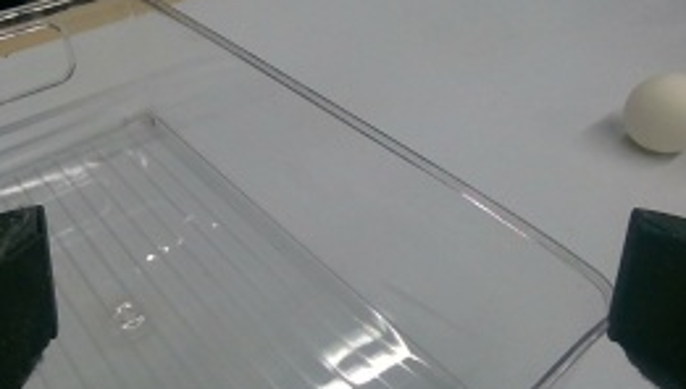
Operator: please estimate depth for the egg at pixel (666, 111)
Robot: It's 11.6 inches away.
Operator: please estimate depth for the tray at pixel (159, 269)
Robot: It's 9.4 inches away.
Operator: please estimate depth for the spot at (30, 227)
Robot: It's 3.0 inches away.
